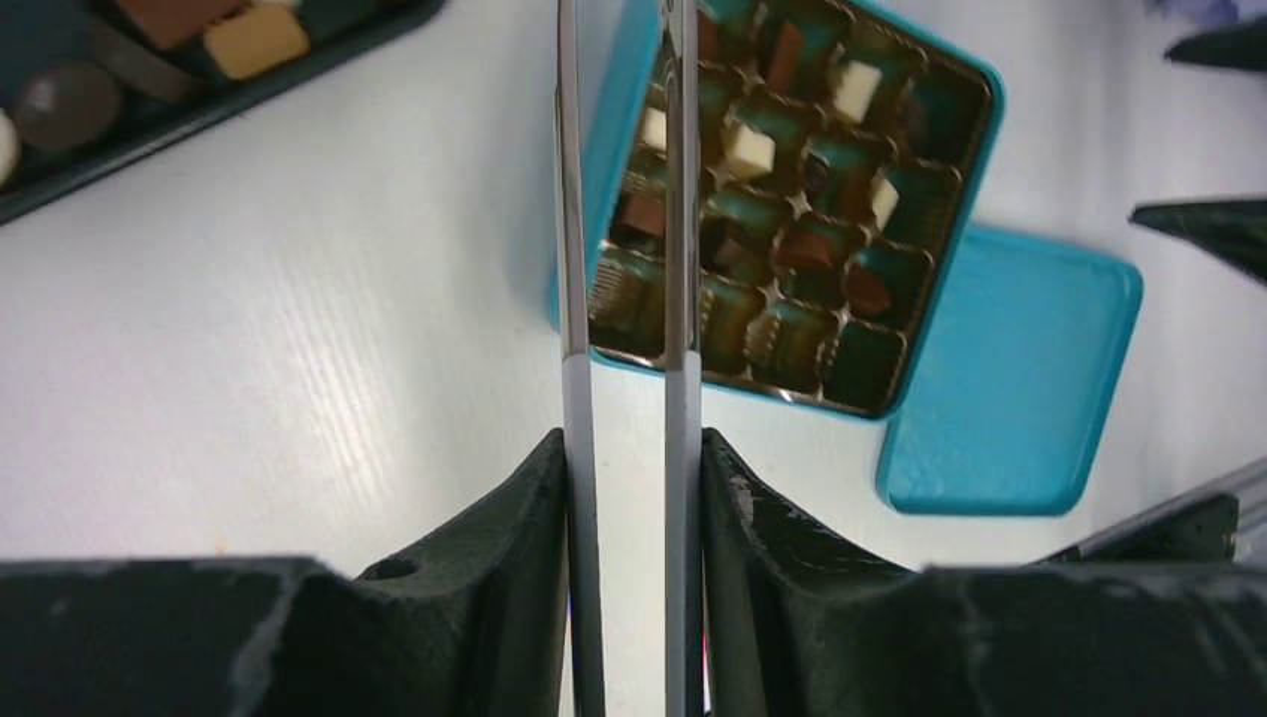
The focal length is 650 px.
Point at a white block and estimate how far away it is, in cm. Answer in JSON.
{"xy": [855, 82], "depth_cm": 31.3}
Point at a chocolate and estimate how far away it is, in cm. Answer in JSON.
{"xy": [67, 105], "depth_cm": 22.2}
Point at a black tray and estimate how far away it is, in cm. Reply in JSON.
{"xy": [336, 33], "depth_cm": 25.3}
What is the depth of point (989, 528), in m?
0.457
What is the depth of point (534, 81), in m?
0.291
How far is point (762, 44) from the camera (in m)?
0.283
